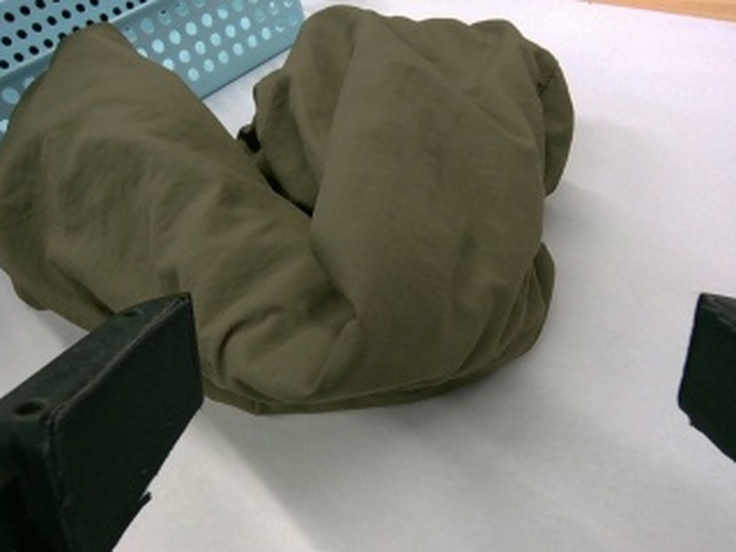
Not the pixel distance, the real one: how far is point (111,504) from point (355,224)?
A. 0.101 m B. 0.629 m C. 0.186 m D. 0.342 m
A
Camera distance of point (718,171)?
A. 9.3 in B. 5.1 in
A
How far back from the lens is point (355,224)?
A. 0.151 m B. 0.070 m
A
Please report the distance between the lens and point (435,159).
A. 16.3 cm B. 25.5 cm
A
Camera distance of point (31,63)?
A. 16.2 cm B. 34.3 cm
B
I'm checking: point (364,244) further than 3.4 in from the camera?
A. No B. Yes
B
